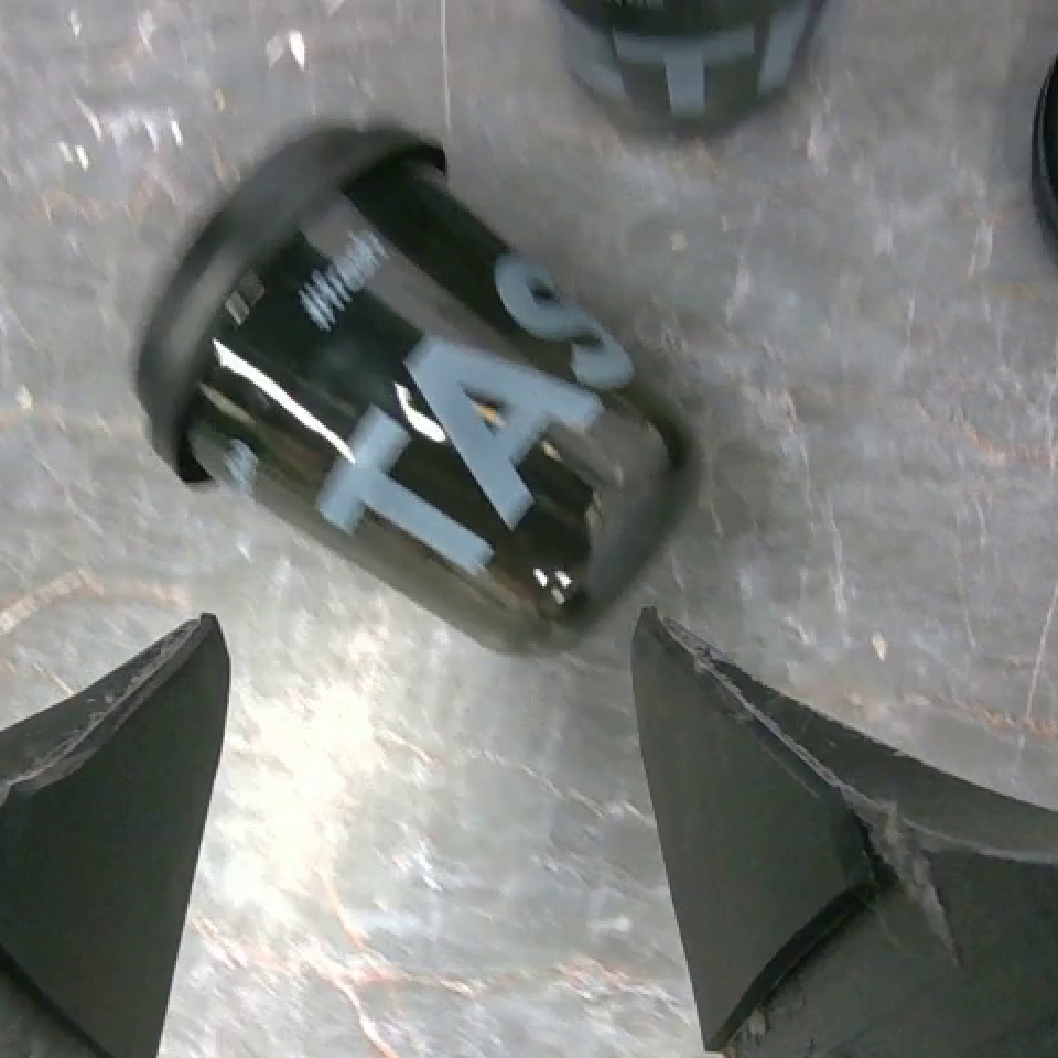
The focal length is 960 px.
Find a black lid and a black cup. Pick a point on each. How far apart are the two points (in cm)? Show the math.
Black lid: at (329, 155), depth: about 17.7 cm
Black cup: at (382, 380), depth: about 17.0 cm
Gap across the image: about 4.4 cm
Depth gap = 17.7 - 17.0 = 0.7 cm
Distance = sqrt(gap across the image^2 + depth gap^2) = sqrt(4.4^2 + 0.7^2) = 4.5 cm
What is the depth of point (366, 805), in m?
0.245
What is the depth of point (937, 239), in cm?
22.3
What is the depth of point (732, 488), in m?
0.230
